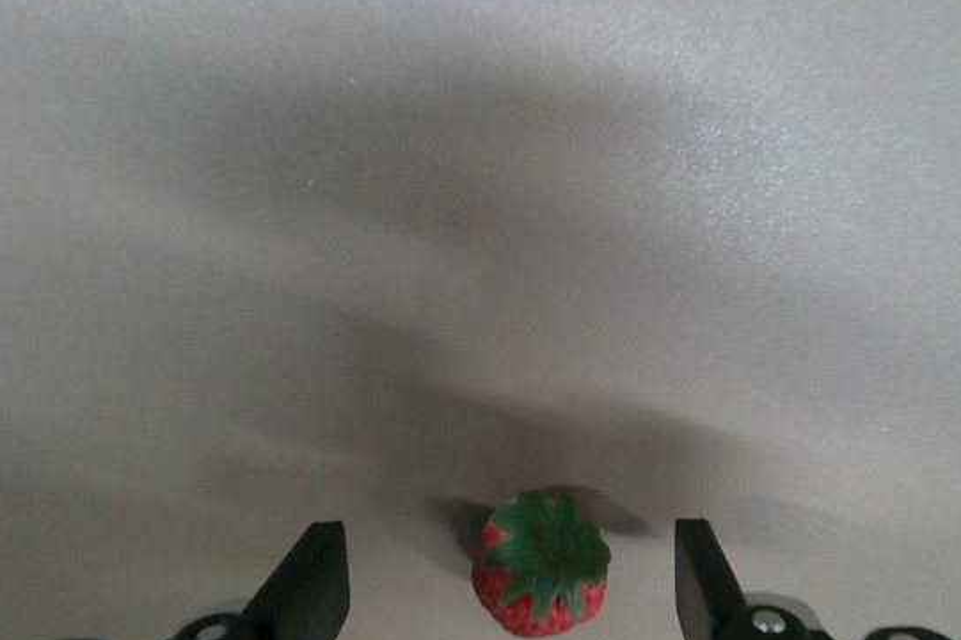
What is the lateral distance, with direction, from the gripper tips to the strawberry?
Answer:
Right by 7 mm
